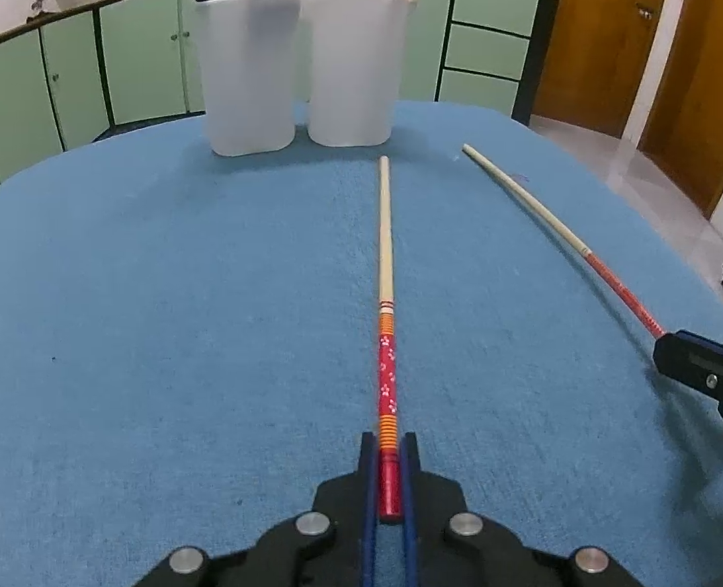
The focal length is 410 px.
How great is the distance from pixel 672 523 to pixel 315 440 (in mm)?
138

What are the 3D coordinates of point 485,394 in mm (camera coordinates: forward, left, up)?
(142, -46, -37)

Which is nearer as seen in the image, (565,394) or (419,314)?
(565,394)

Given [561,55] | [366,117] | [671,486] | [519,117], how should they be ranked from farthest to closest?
[561,55]
[519,117]
[366,117]
[671,486]

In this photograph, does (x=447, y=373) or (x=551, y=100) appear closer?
(x=447, y=373)

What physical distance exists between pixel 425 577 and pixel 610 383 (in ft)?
0.437

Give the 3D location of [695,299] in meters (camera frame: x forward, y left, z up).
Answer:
(0.200, -0.216, 0.005)

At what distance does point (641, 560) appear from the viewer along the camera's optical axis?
9.1 centimetres

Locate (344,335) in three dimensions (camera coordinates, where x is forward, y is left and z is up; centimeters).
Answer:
(16.1, 0.7, -1.7)

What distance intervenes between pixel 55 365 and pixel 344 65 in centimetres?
25.1

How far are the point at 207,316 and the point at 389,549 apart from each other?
0.385 ft

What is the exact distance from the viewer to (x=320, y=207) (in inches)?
9.05

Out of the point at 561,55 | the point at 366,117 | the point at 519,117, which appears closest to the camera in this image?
the point at 366,117

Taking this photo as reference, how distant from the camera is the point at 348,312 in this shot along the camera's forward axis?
0.558ft

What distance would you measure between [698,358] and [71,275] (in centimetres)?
30.6

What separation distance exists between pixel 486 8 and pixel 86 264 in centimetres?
187.1

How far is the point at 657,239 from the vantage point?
24.8 cm

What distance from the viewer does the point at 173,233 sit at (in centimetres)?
21.1

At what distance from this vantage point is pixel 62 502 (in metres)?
0.100

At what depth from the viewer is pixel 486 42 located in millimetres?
1522

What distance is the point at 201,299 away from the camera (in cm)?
17.3

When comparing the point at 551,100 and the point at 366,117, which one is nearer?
the point at 366,117

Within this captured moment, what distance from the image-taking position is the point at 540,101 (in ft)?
7.188
